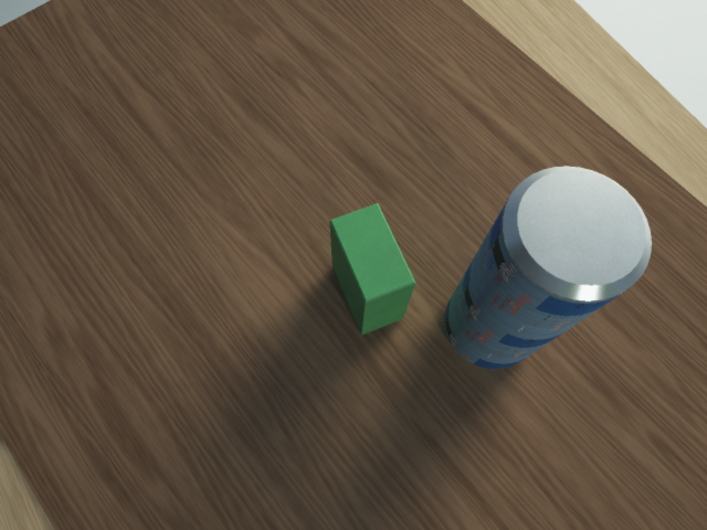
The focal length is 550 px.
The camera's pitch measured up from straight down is 21°.
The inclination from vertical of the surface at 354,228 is 90°.
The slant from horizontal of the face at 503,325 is 90°.
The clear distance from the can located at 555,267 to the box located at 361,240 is 0.023 metres.
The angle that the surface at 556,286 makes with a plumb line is 44°.
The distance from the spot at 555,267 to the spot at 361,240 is 0.103 metres.
